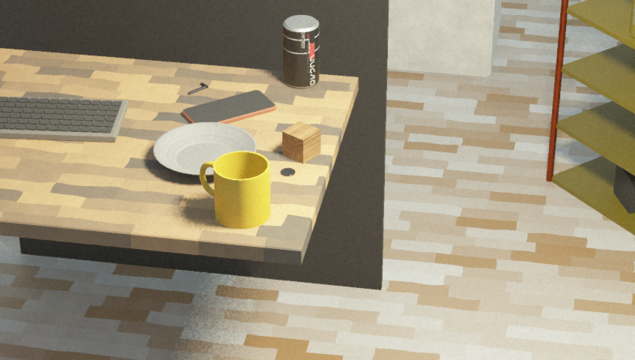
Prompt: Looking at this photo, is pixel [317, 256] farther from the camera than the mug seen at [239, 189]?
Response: yes

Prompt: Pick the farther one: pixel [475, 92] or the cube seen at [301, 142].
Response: pixel [475, 92]

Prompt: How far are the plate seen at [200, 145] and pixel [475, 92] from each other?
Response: 1.80 meters

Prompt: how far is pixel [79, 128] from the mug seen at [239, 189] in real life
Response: 0.42 meters

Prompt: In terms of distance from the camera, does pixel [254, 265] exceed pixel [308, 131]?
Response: yes

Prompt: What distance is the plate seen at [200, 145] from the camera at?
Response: 2.77 meters

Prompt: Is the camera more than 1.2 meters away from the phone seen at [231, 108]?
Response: yes

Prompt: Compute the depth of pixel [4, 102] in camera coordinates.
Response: 2.88 meters

